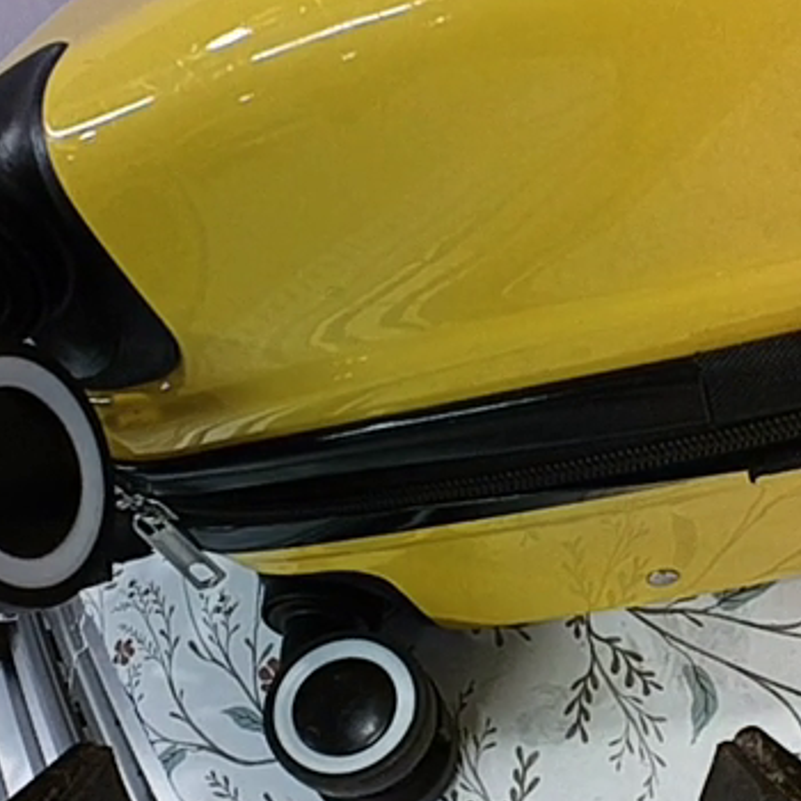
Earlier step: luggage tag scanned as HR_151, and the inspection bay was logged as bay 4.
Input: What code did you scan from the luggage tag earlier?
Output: The luggage tag was scanned as HR_151.
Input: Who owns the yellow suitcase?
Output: The photo can't tell me that.
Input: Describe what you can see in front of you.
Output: A shiny yellow suitcase with black trim, a zipper and black wheels with pale rings is lying on a white surface with a leafy plant pattern.
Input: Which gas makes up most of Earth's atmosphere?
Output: Nitrogen.
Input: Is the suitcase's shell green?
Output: No, its shell is yellow.
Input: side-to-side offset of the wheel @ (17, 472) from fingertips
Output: Left 7.6 cm.
